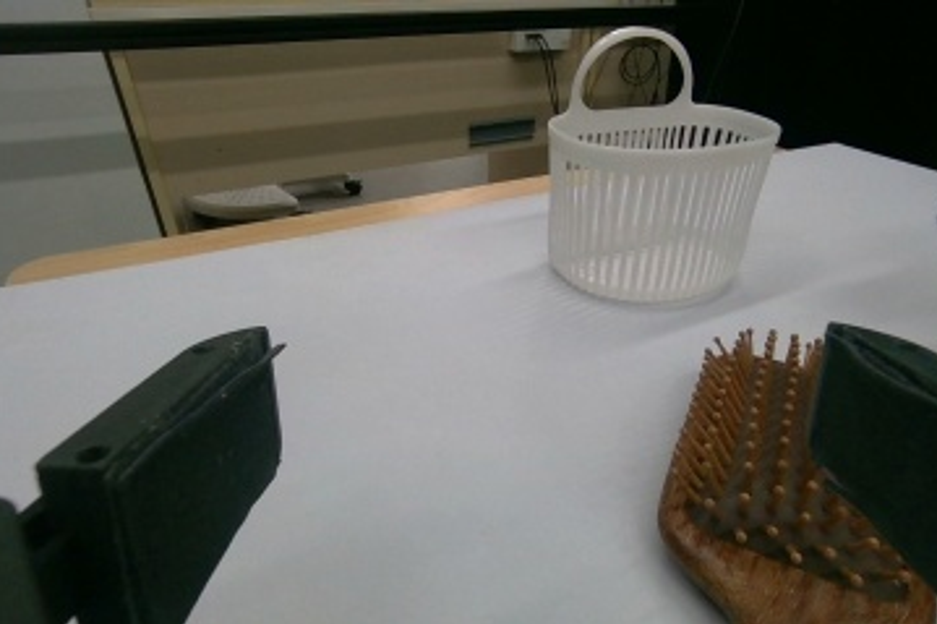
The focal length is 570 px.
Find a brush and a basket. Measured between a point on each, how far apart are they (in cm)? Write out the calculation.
Brush: pixel (776, 546), depth ≈ 17.4 cm
Basket: pixel (656, 168), depth ≈ 28.6 cm
Gap in the image plane ≈ 14.5 cm
Depth gap = 28.6 - 17.4 = 11.2 cm
Total distance = √(gap in the image plane² + depth gap²) = √(14.5² + 11.2²) = 18.3 cm
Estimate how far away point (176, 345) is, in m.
0.299
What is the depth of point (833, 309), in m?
0.335
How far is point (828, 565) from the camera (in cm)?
16.8
